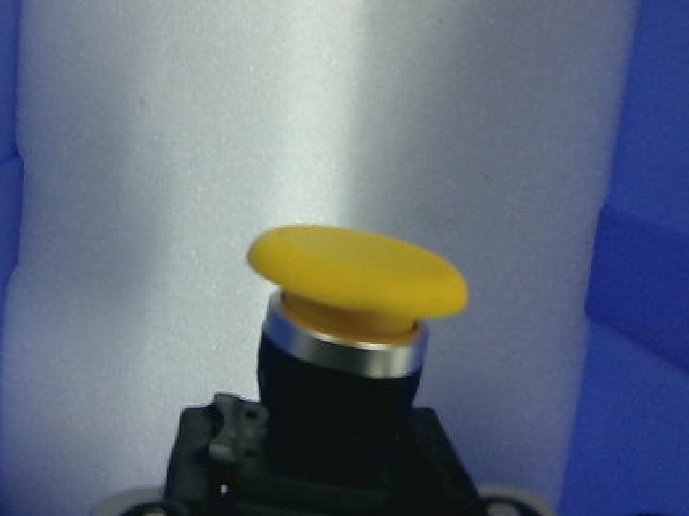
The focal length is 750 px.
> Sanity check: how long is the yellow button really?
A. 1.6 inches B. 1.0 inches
A
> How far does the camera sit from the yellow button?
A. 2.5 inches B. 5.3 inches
B
